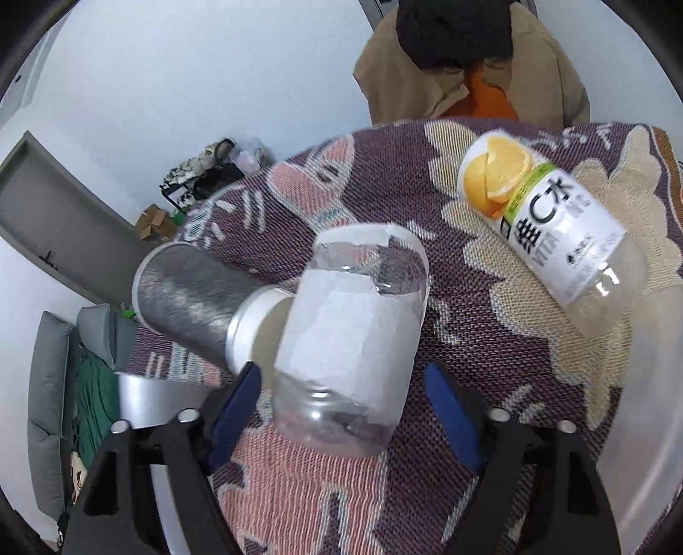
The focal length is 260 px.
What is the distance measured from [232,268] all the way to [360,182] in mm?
124

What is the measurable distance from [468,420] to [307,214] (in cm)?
20.8

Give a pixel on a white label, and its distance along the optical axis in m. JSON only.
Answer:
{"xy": [354, 337], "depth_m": 0.102}

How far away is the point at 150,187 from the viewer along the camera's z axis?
5.385ft

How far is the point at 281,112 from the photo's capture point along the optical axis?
4.034 ft

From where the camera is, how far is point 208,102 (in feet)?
3.593

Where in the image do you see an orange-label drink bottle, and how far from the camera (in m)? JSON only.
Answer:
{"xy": [551, 226], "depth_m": 0.097}

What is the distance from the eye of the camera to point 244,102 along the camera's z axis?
113.8 centimetres

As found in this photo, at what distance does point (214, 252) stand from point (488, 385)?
0.270 m

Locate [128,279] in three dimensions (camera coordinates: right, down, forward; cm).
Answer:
(-208.9, -12.7, 194.0)

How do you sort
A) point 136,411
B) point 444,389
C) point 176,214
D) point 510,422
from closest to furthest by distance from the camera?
point 510,422 → point 444,389 → point 136,411 → point 176,214

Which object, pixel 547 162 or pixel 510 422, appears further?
pixel 547 162

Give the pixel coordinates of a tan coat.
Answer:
(542, 71)

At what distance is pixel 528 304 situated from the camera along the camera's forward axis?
13.3 centimetres

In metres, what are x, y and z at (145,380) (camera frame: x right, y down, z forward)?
(-0.127, 0.057, 0.128)

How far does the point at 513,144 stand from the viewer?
11.3 centimetres

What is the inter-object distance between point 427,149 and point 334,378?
188 millimetres

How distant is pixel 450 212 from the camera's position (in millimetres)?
184

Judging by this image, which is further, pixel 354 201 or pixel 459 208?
pixel 354 201

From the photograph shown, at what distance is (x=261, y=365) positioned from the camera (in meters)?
0.131
